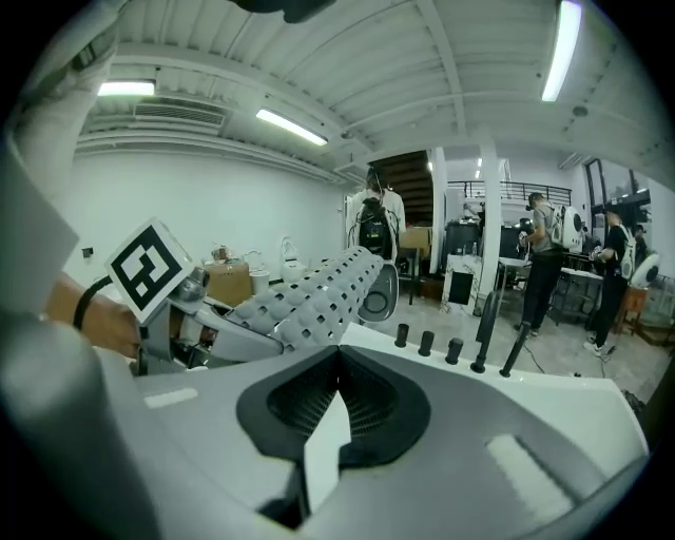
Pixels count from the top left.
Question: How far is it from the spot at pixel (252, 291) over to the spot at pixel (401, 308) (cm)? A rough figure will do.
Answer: Roughly 228cm

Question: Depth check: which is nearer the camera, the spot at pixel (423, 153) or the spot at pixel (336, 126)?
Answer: The spot at pixel (336, 126)

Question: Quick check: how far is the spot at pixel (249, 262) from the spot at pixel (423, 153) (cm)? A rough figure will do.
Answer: Roughly 381cm

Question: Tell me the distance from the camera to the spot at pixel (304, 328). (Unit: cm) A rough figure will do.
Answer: Roughly 19cm

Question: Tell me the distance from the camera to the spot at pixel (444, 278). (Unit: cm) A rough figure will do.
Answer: Roughly 241cm

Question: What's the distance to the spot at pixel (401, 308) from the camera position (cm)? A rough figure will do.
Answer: Roughly 212cm

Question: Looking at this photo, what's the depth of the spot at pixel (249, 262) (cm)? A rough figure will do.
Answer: Roughly 255cm

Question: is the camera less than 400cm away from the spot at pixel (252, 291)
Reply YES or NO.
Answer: YES

